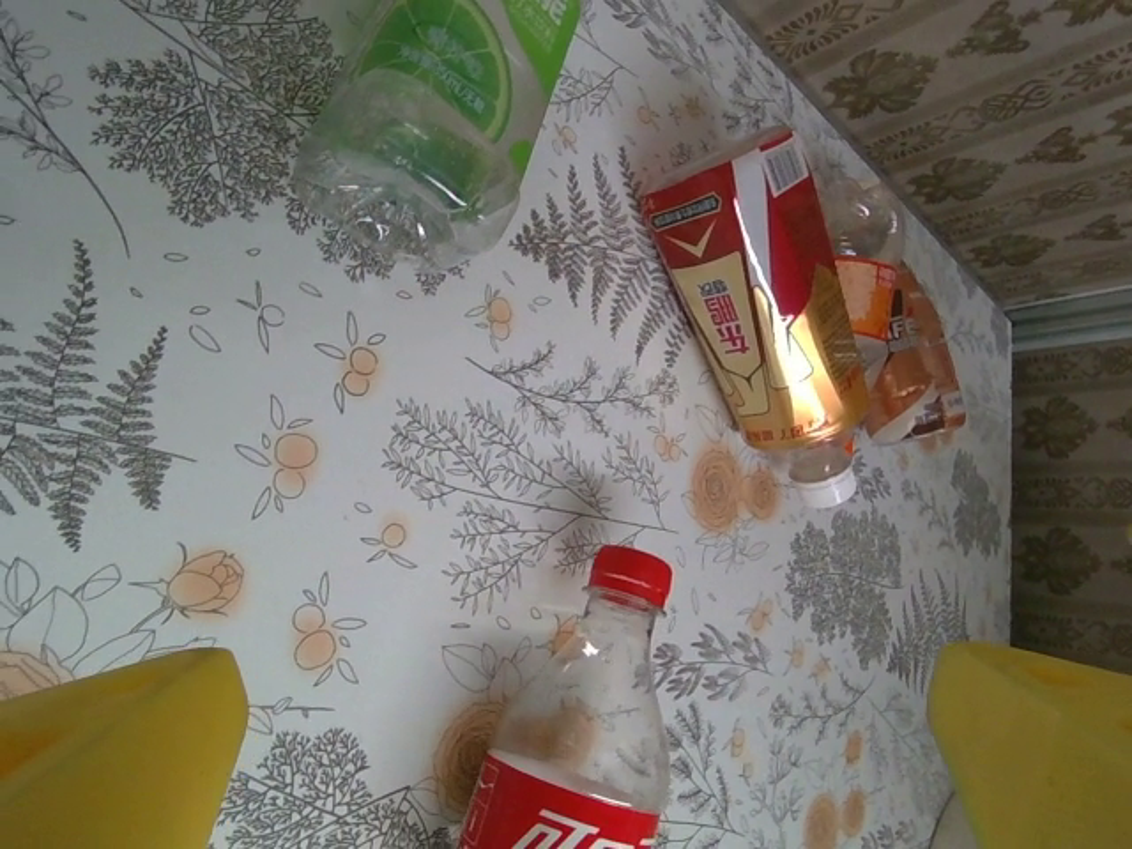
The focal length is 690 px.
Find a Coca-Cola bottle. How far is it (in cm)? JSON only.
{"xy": [575, 768], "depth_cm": 21.5}
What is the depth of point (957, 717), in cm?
8.8
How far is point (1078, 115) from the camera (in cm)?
48.0
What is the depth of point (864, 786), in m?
0.44
